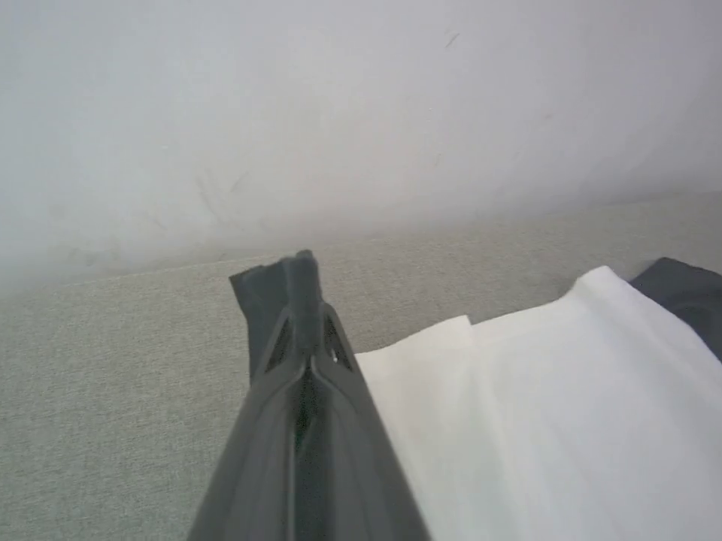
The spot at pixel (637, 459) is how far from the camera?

Roughly 23.2 cm from the viewpoint.

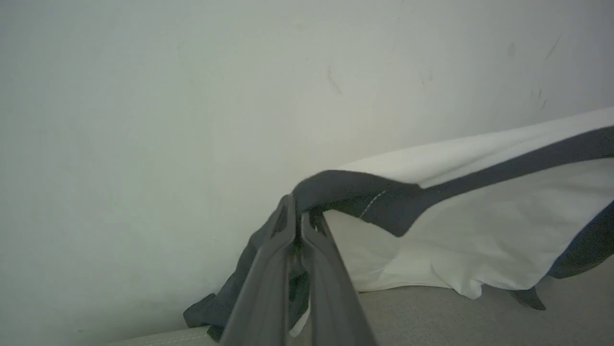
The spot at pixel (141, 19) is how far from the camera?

Roughly 16.7 cm from the viewpoint.

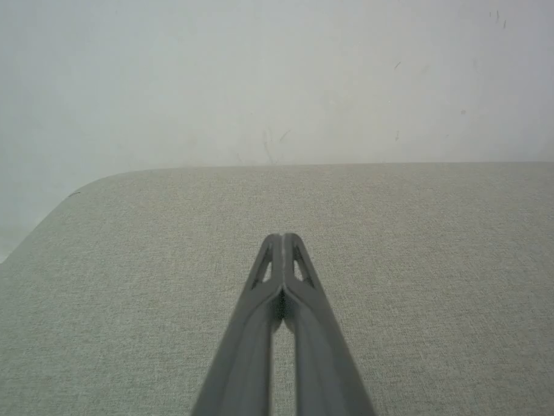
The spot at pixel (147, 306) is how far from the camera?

Roughly 23.6 cm from the viewpoint.

